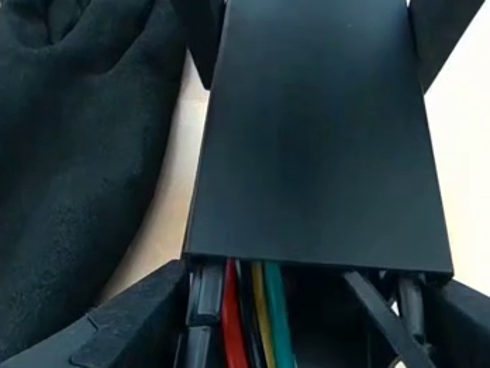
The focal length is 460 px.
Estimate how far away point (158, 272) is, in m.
0.10
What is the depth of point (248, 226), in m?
0.09
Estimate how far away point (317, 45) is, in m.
0.12
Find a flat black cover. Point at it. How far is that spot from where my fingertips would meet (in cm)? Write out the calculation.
Where the fingertips would meet: at (301, 286), depth ≈ 11.0 cm
Flat black cover: at (314, 103), depth ≈ 10.6 cm
Forward = object depth − fingertip depth = 10.6 − 11.0 = -0.4 cm
Right of the fingertips ≈ 0.3 cm
Down from the fingertips ≈ -4.3 cm
Total distance = √(forward² + right² + down²) = √((-0.4)² + 0.3² + (-4.3)²) = 4.3 cm
